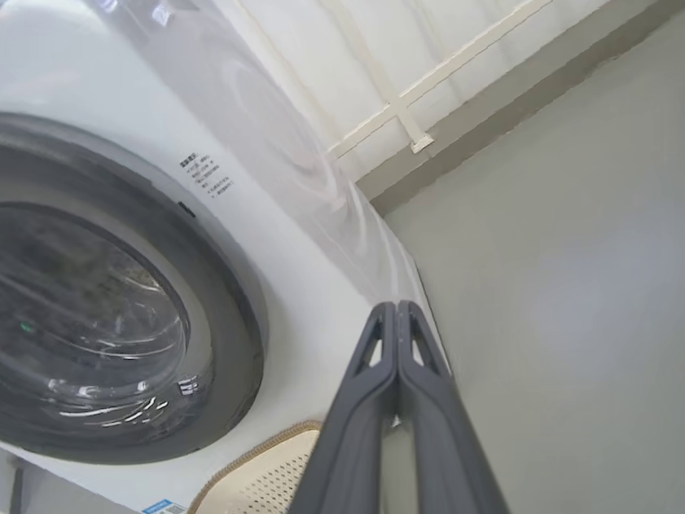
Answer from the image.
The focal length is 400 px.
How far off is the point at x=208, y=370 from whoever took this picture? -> Roughly 48.3 centimeters from the viewpoint.
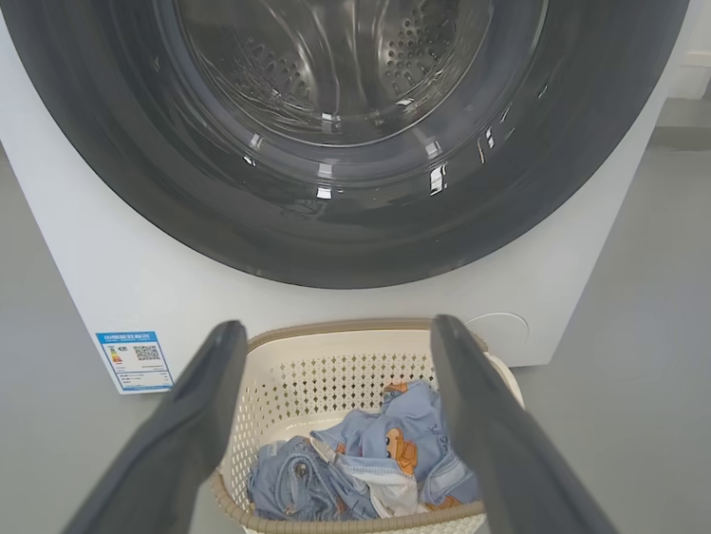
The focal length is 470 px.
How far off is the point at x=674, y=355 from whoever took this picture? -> Roughly 67.8 centimeters from the viewpoint.
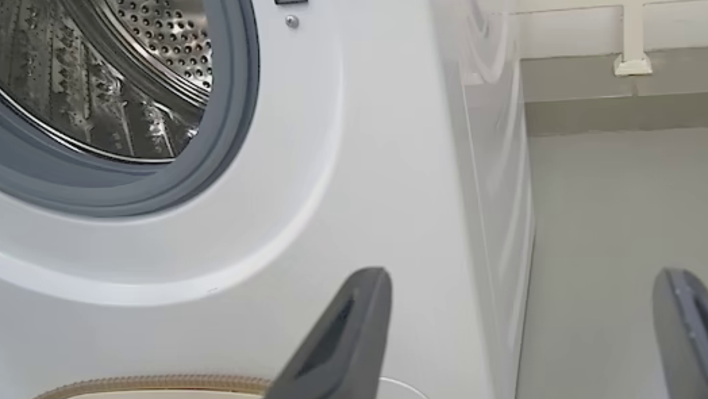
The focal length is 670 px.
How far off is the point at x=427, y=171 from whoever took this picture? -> Roughly 44.8 centimeters from the viewpoint.
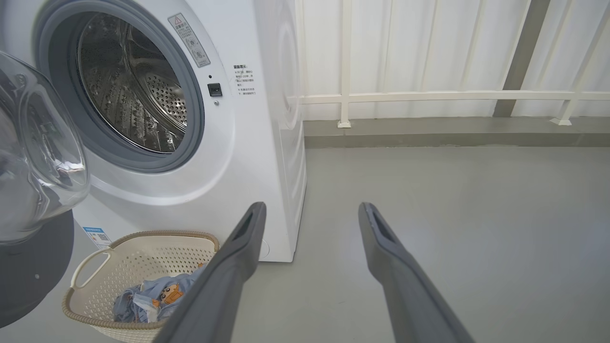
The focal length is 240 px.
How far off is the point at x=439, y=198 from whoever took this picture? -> Roughly 79.7 centimeters from the viewpoint.
